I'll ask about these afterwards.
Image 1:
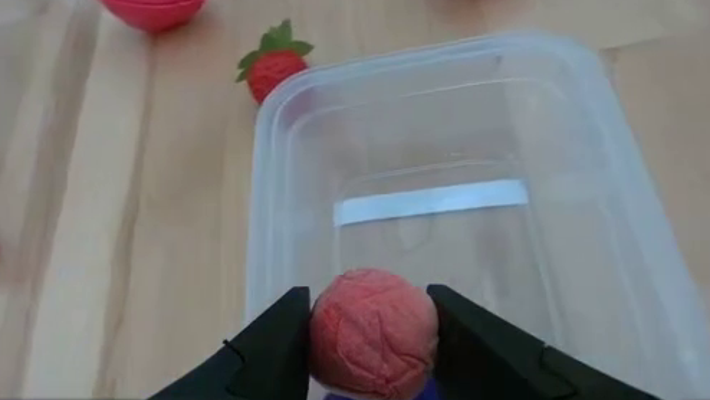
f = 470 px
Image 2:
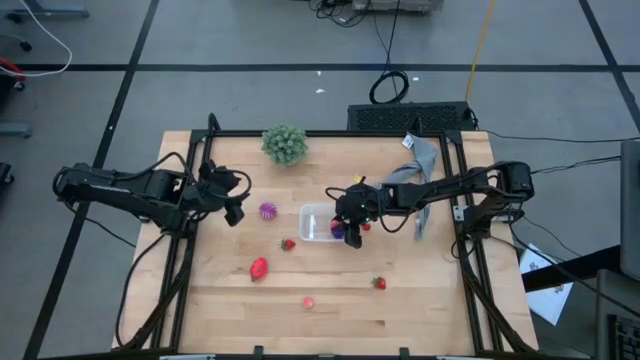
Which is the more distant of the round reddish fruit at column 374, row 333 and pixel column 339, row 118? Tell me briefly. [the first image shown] Pixel column 339, row 118 is the farther one.
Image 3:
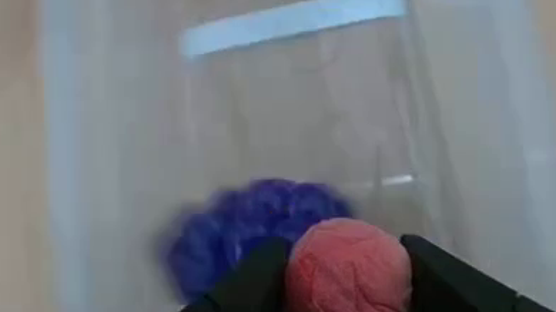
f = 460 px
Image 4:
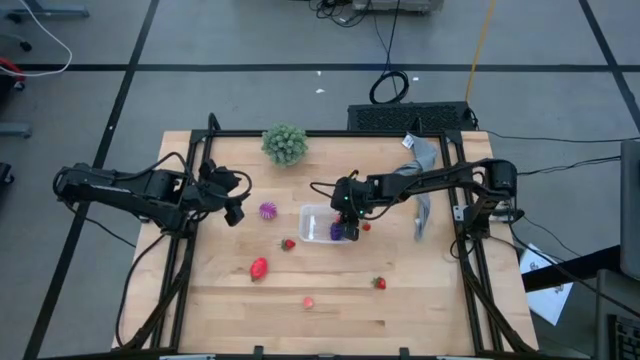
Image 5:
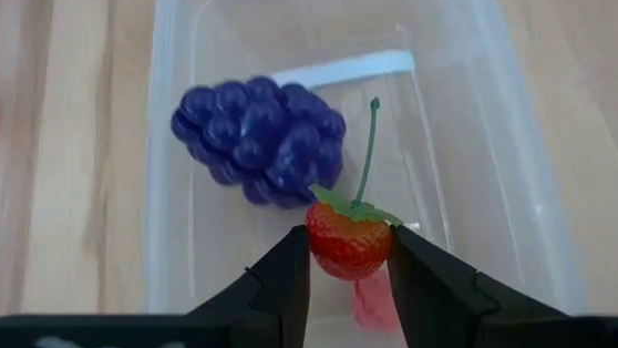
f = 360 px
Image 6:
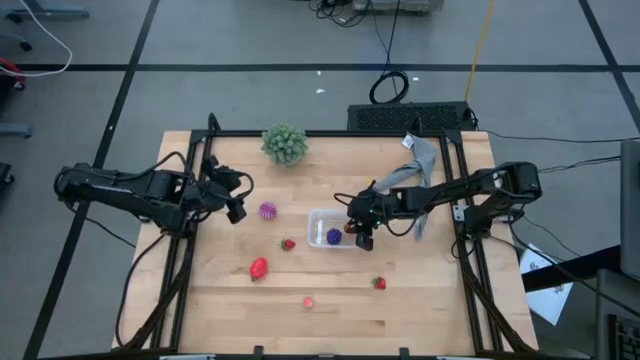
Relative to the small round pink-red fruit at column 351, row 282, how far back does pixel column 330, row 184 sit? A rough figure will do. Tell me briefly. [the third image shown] Pixel column 330, row 184 is 3 inches farther back.
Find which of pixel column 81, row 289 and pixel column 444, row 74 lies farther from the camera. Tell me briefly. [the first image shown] Pixel column 81, row 289 is deeper.
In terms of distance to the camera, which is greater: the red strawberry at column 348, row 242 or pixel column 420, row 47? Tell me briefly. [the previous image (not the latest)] Pixel column 420, row 47, by depth.
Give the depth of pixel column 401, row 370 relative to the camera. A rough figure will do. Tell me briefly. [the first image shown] Around 3 inches.
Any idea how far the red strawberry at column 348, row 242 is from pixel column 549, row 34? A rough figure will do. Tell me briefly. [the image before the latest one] 6 inches
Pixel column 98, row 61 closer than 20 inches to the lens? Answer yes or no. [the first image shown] Yes
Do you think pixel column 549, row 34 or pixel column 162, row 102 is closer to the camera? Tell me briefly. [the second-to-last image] Pixel column 549, row 34, it seems.
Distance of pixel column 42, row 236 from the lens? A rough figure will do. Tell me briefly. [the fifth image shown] 7 inches.
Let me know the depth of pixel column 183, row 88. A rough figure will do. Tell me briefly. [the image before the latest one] 8 inches, roughly.
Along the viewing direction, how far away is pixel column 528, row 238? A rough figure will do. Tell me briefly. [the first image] 8 inches or so.
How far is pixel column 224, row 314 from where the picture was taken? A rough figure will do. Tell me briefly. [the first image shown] It's 8 inches away.
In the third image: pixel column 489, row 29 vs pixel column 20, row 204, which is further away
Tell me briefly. I think pixel column 20, row 204.
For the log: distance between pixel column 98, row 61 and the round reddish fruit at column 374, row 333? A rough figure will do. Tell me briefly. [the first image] Looks like 11 inches.
